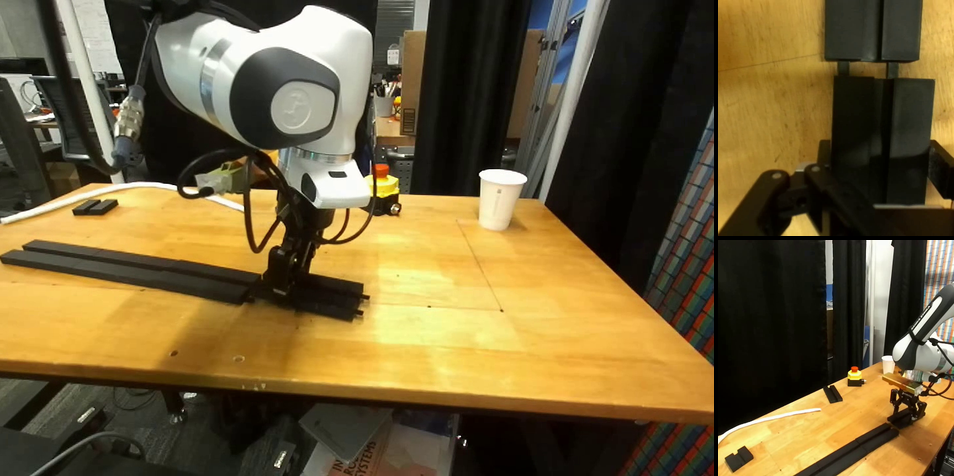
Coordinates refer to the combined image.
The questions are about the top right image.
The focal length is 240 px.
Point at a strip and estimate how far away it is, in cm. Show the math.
Location: (901, 30)
Edges: (882, 29), (920, 31)
Size in the image = √((920 − 882)² + (31 − 29)²) = 38 px
True size ≈ 2.4 cm
Distance from the camera = focal length × true size / size in the image = 240 × 2.4 / 38 = 15.2 cm
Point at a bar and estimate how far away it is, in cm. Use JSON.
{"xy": [913, 115], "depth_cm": 14.5}
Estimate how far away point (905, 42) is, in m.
0.151
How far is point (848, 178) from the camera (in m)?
0.147
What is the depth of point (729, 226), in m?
0.081
